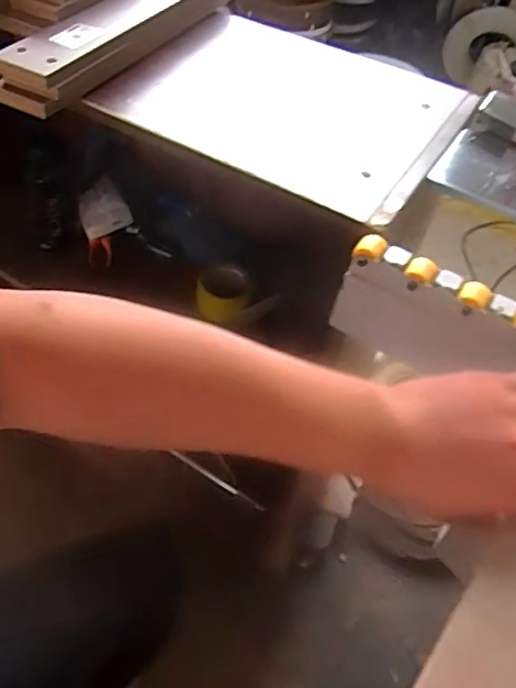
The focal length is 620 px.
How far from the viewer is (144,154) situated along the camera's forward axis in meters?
1.097

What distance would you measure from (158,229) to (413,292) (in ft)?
2.337

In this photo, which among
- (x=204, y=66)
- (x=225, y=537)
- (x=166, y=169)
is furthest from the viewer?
(x=225, y=537)

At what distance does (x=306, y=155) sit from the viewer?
90.8 cm

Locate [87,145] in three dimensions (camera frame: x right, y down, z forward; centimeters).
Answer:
(-32.4, -37.6, 112.1)

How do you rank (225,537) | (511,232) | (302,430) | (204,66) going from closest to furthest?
(302,430), (204,66), (225,537), (511,232)

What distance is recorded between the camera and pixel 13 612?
569 millimetres

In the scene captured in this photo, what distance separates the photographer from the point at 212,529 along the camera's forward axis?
1.283 meters

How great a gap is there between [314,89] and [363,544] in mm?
896

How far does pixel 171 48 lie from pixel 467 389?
0.646m

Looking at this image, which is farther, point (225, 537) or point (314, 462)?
point (225, 537)

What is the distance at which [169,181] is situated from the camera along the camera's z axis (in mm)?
1120

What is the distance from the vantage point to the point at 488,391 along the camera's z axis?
43.0 centimetres

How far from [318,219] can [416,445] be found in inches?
28.42

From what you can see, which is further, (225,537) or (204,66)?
(225,537)

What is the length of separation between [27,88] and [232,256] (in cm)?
56.8

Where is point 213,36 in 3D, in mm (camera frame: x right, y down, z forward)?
(-67, -466, 894)

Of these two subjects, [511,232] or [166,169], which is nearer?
[166,169]

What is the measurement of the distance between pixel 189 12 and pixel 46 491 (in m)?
0.991

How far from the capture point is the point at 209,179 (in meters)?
1.089

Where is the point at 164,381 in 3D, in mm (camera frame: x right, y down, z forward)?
(-55, 21, 359)

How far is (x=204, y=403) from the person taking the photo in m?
0.377

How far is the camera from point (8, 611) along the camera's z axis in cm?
56.9
